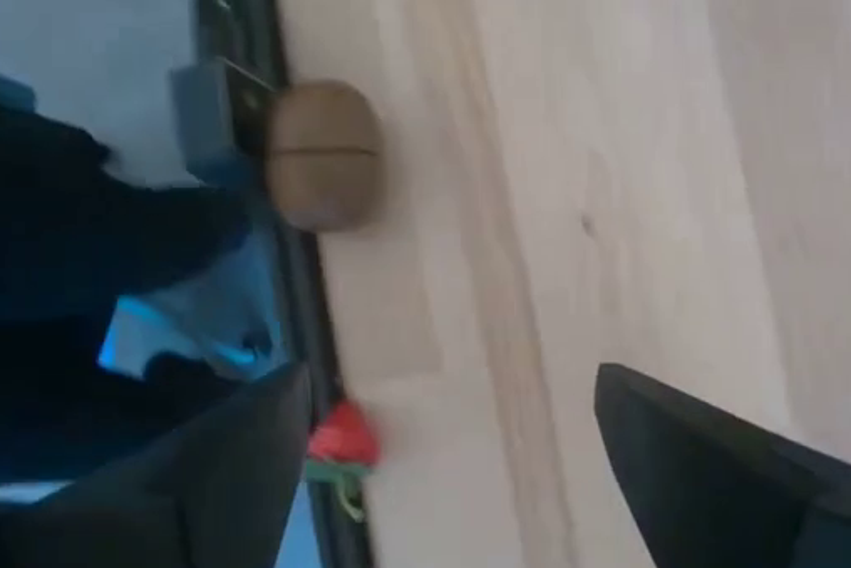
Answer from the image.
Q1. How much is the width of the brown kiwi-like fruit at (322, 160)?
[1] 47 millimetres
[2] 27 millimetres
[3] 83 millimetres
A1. 1

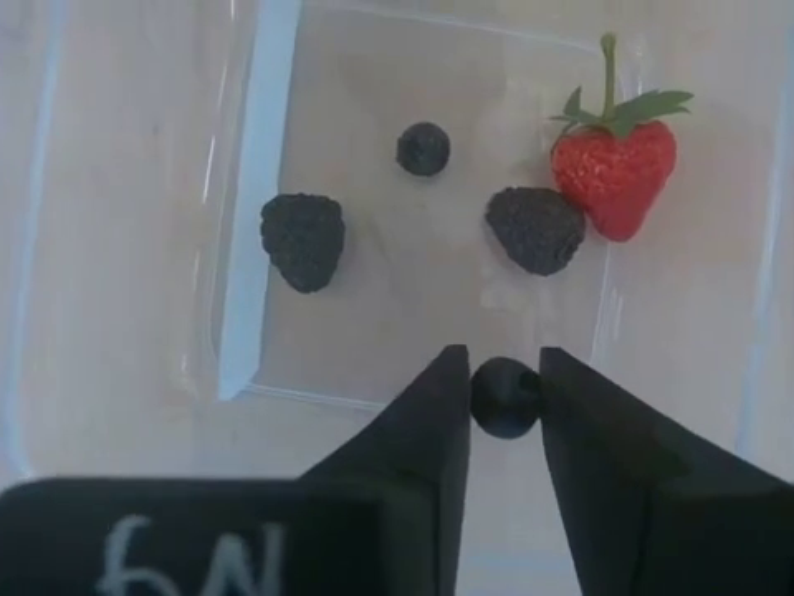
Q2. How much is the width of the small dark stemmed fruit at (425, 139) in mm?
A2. 14 millimetres

